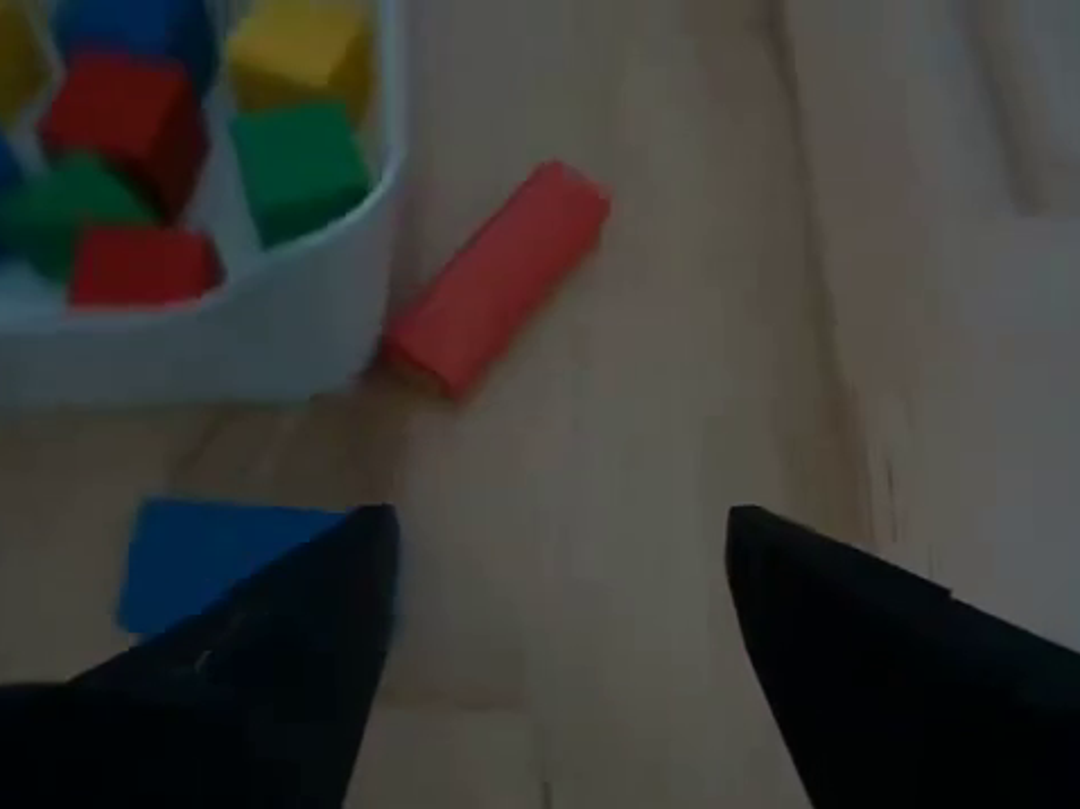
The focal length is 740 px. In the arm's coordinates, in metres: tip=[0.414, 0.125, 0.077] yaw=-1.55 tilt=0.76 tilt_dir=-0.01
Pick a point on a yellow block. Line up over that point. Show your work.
Yellow block: at (297, 57)
Spot straight below the gripper: (530, 611)
Offset right in the image: about -0.065 m
Offset up in the image: about 0.139 m
Image right, in the arm's axes = (cos(yaw), sin(yaw)) = (cos(-1.55), sin(-1.55)) = (0.021, -1.000)
Image up, in the arm's axes = (-sin(yaw), cos(yaw)) = (1.000, 0.021)
Move = offset right * image right + offset up * image up = -0.065 * (0.021, -1.000) + 0.139 * (1.000, 0.021) = (0.138, 0.068) m
Goal = tip + move = (0.414, 0.125) + (0.138, 0.068) = (0.552, 0.193) m
Distance to move = sqrt(0.138^2 + 0.068^2) = 0.154 m
Lined up before the move (within 0.02 m)? 0.154 >= 0.02, so no
